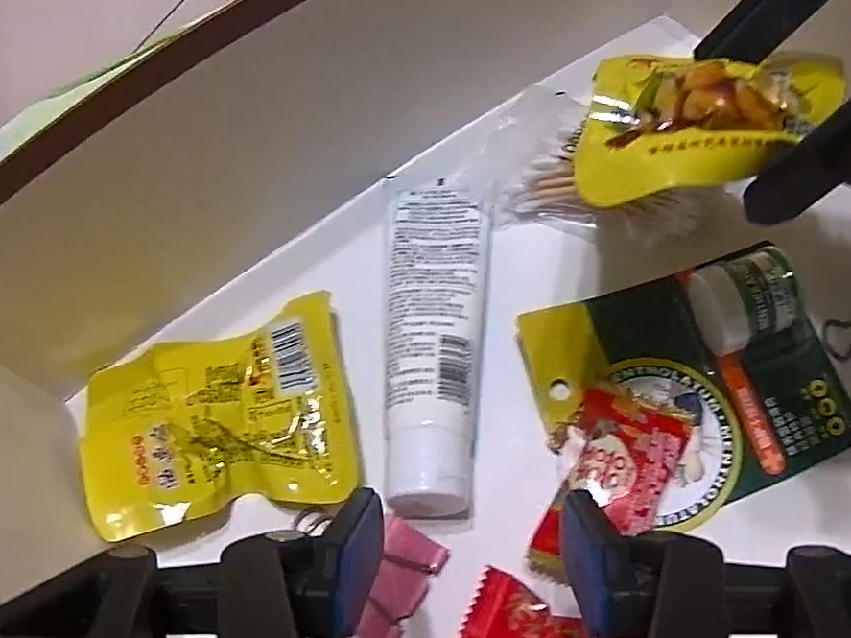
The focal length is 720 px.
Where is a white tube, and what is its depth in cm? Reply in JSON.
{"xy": [437, 229], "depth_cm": 27.3}
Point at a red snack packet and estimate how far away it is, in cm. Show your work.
Position in the image: (633, 441)
Edges: (567, 476), (656, 508)
Size in the image = sqrt((656 - 567)^2 + (508 - 476)^2) = 95 px
True size: about 3.2 cm
Depth = focal length * true size / size in the image = 720 * 3.2 / 95 = 24.3 cm
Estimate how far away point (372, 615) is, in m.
0.22
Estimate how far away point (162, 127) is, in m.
0.20
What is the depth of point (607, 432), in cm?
23.9
